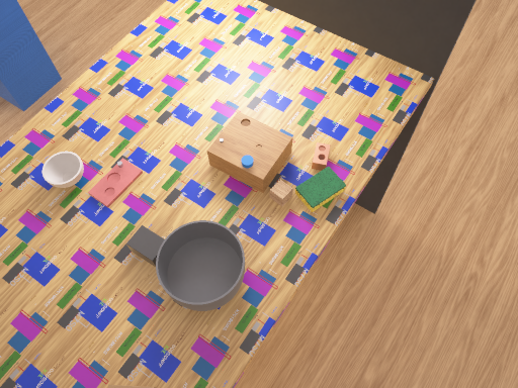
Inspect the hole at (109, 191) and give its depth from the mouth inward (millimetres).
6

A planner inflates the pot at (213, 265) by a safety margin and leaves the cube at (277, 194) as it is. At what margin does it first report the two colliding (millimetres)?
148

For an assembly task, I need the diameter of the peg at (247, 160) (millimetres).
29

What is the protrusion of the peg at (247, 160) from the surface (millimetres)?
13

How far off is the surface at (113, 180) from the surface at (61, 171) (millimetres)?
139

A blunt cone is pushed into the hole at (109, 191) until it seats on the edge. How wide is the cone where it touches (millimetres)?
26

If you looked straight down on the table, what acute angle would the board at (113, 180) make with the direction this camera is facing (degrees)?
38

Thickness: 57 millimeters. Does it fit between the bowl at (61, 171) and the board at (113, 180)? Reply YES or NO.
NO

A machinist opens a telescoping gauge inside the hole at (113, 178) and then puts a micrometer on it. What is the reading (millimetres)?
33

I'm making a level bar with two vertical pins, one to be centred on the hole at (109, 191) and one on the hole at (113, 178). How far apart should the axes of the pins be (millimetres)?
40

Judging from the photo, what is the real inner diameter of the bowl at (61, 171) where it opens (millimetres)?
86

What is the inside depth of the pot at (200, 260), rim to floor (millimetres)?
74

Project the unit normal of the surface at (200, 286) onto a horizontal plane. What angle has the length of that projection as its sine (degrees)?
0

